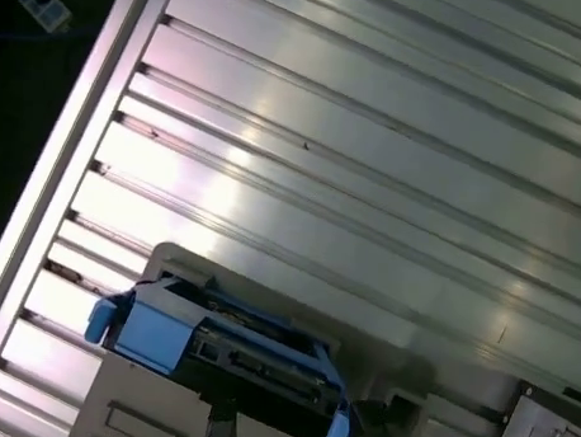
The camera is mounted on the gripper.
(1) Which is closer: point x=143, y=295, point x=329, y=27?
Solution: point x=143, y=295
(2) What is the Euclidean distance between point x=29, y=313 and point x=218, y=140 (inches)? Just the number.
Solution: 7.5
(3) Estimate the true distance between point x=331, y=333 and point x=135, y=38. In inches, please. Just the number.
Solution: 10.1
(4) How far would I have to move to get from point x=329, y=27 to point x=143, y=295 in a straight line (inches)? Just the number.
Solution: 9.9
